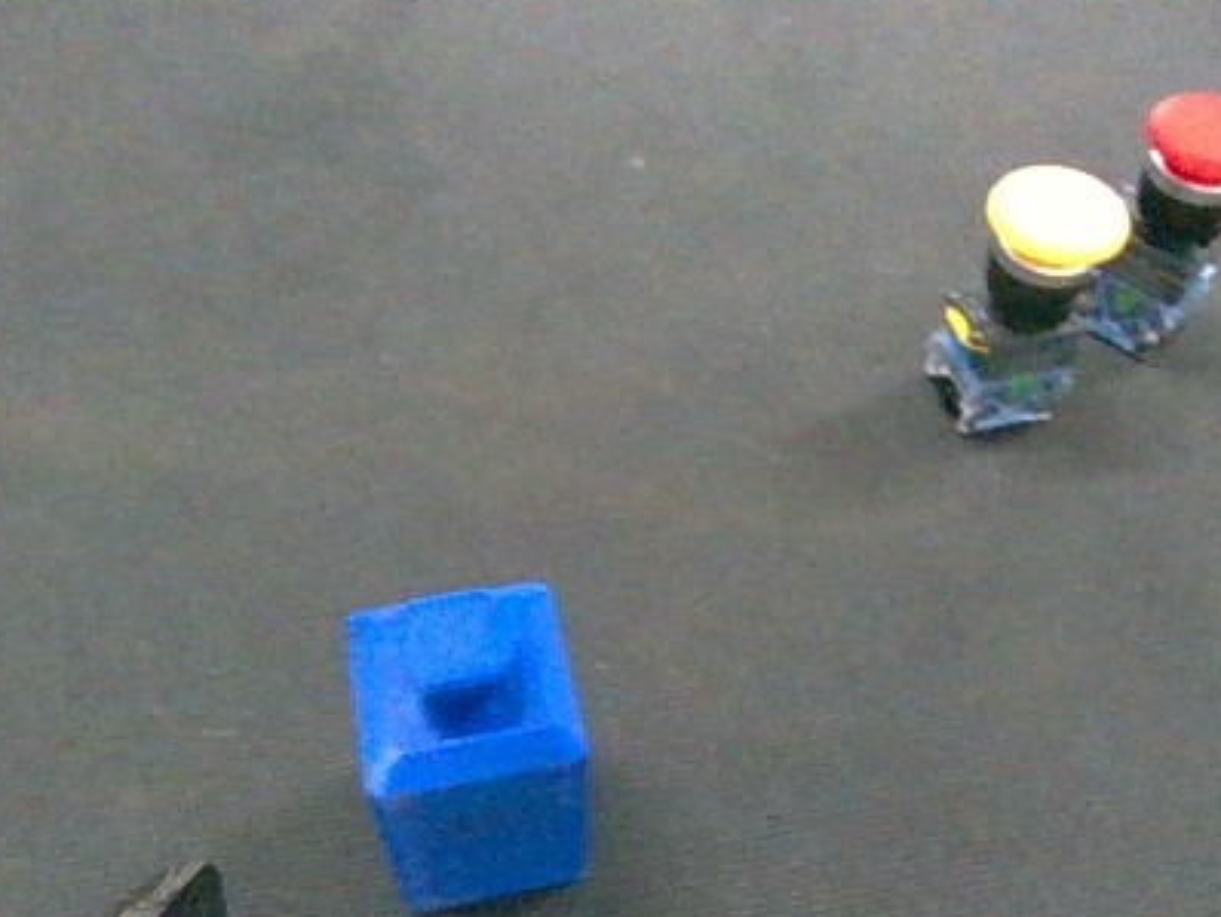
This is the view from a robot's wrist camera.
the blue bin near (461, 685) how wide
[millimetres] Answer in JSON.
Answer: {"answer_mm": 44}
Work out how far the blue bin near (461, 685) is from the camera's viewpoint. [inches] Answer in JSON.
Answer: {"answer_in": 9.4}
